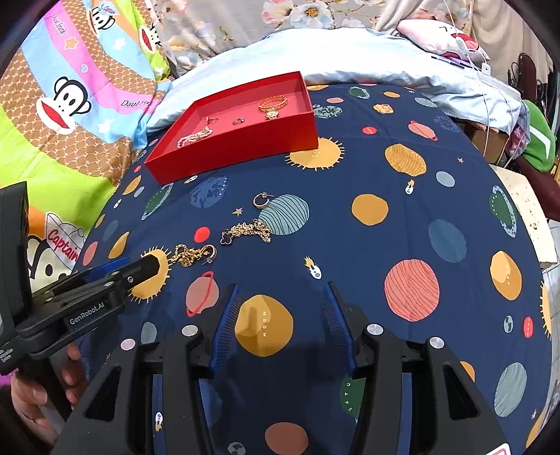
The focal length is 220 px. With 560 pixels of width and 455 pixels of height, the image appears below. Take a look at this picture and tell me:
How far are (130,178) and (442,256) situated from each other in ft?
1.72

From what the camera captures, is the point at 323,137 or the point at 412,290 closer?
the point at 412,290

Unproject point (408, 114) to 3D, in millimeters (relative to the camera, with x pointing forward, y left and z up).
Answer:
(265, -205, 194)

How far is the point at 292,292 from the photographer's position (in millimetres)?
161

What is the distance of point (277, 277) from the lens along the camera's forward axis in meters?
0.17

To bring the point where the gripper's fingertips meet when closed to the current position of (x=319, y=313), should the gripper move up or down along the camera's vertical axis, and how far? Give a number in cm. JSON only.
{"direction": "down", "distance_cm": 1.9}

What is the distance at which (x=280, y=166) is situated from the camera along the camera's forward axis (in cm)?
24.4

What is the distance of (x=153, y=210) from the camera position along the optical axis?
0.27 meters

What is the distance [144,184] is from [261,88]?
30.1cm

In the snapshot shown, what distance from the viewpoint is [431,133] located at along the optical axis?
0.751 feet

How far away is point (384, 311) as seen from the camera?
0.14 meters

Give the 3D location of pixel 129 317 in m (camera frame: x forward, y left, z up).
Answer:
(0.180, 0.163, -0.088)

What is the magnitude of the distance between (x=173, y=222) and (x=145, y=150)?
360 millimetres

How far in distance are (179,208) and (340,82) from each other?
1.358 feet

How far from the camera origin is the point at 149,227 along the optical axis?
0.25 meters

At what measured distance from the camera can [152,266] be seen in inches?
6.38

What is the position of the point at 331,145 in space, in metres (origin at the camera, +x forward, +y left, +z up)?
(0.248, -0.062, 0.111)

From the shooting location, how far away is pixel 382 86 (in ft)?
1.14

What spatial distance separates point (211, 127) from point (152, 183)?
6.30 inches

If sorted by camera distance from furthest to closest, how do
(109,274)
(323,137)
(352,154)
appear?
(323,137)
(352,154)
(109,274)

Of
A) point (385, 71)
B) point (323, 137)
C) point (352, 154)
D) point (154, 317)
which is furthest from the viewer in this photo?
point (385, 71)

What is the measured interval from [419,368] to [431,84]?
0.57 meters

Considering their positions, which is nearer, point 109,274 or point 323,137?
point 109,274

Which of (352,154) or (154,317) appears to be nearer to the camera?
(154,317)

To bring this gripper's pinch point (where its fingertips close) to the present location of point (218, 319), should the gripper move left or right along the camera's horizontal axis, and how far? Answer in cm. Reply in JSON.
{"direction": "left", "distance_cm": 2.7}

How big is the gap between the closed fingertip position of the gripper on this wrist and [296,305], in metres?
0.03

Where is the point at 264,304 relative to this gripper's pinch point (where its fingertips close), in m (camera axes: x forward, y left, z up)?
(0.032, 0.014, -0.016)
